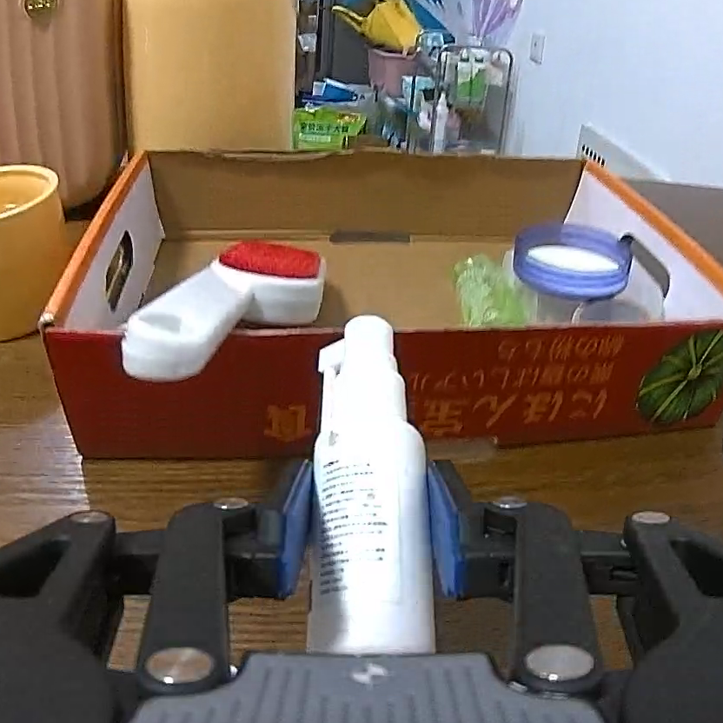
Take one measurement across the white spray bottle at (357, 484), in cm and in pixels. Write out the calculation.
True span ≈ 2.4 cm
Edge pixels: (315, 484), (426, 484)
Apparent span = 426 - 315 = 111 px
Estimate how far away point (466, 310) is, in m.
0.359
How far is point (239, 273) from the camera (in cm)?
28.4
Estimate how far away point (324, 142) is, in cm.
267.3
